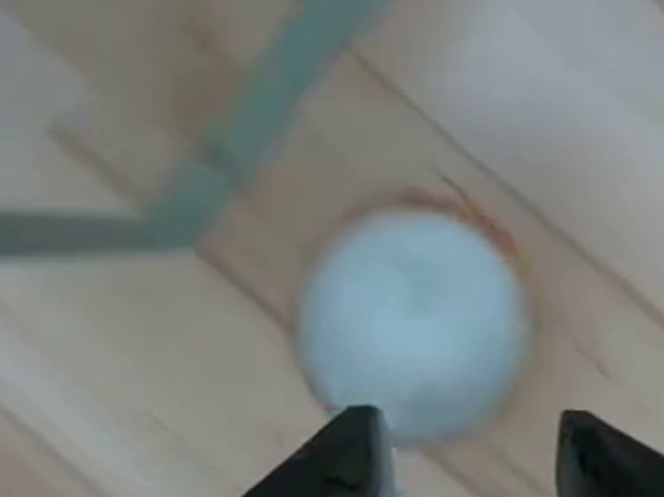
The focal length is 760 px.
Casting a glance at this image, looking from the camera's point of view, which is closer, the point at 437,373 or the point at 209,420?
the point at 437,373

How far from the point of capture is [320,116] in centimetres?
21.8

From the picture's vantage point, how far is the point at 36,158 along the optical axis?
23.5 centimetres

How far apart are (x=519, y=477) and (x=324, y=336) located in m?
0.075

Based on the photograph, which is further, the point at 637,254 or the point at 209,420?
the point at 209,420

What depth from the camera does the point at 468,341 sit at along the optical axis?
0.584 ft

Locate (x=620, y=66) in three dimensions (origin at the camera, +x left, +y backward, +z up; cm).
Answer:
(-7.7, -20.1, 4.8)

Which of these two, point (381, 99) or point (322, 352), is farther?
point (381, 99)

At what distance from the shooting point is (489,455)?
21.2 centimetres

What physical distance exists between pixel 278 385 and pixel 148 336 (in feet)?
0.136

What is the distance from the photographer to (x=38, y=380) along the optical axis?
9.38 inches

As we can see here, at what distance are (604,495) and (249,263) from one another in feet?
0.504

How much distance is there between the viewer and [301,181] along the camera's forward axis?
220 millimetres

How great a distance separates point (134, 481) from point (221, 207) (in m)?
0.088

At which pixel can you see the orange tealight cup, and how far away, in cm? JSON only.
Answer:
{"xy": [414, 324], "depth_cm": 18.0}

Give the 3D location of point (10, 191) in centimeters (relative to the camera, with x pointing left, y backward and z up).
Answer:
(9.5, -23.7, 1.7)

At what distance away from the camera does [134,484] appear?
233 mm

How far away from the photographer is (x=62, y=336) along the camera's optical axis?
0.774 ft
